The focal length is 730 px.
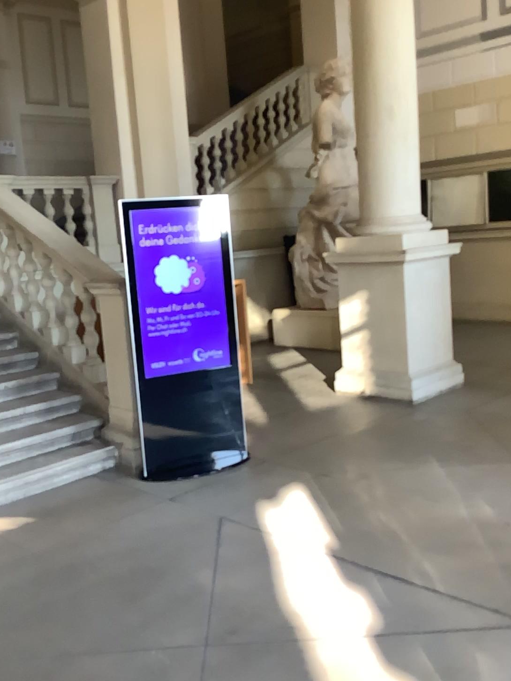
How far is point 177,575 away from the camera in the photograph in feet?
11.2

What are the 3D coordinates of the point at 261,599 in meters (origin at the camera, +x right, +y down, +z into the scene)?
(0.03, 1.09, 3.13)

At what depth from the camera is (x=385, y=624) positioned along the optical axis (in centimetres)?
288

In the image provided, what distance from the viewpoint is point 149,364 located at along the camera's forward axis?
4848 millimetres

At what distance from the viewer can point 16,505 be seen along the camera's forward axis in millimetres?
4421

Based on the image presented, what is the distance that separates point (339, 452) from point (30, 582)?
7.43ft

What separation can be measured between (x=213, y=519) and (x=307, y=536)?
1.92ft

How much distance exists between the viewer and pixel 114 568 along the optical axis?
3.52 m

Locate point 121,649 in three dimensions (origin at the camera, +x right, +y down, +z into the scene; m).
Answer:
(-0.51, 1.17, 2.83)

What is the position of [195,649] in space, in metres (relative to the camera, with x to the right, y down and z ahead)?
(-0.23, 1.16, 2.80)

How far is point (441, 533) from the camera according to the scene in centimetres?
366

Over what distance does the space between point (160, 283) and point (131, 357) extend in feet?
1.73

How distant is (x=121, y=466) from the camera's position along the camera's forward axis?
4971mm

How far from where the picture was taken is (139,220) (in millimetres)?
4830

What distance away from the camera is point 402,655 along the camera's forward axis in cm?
267
